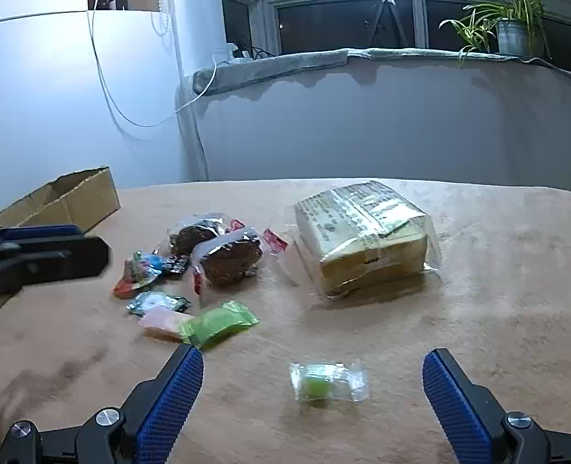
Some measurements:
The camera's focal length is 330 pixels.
1. need distance the spot at pixel column 461, row 313 to the spot at pixel column 316, row 131
Answer in inches.
27.8
2. What distance separates the spot at pixel column 461, row 313 from the camera (inches)?
7.2
3. What's the depth of the spot at pixel column 498, row 14 in this frame (inches)?
22.1
